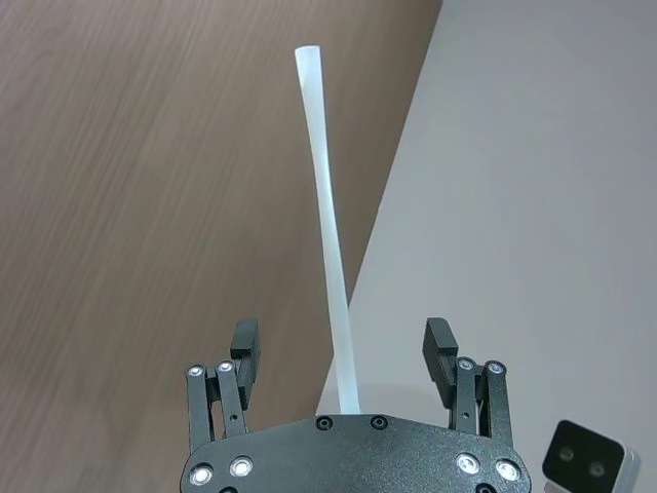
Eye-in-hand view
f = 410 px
Q1. Please report the distance between the lens and the point at x=230, y=84. Give it in cm. Roughly is fine. Say it as you would aloud.
A1. Forty-four centimetres.

Q2. Please report the distance between the lens and the point at x=91, y=381. Give it in cm. Roughly is fine. Say it as you would aloud.
A2. Thirty-eight centimetres.

Q3. Please report the distance between the lens and the point at x=431, y=230. Give it in cm. Roughly is fine. Say it as you would aloud.
A3. Seventy-nine centimetres.

Q4. Please report the distance between the lens and the point at x=495, y=172. Give it in cm. Roughly is fine. Say it as you would aloud.
A4. Seventy-two centimetres.

Q5. Please report the distance between the lens and the point at x=249, y=113. Give it in cm. Roughly is fine. Say it as you would aloud.
A5. Forty-eight centimetres.

Q6. Please report the distance between the lens and the point at x=620, y=66. Give it in cm. Roughly is fine. Say it as you would aloud.
A6. Sixty-two centimetres.

Q7. what depth is the point at x=30, y=36 at
Give it in cm. Roughly is fine. Say it as you would aloud.
A7. Twenty-eight centimetres.

Q8. Find the real distance, not the image one, between the point at x=249, y=113 and the point at x=91, y=381. Give it in cm. Roughly is fine. Say it as you would aloud.
A8. Thirty-three centimetres.

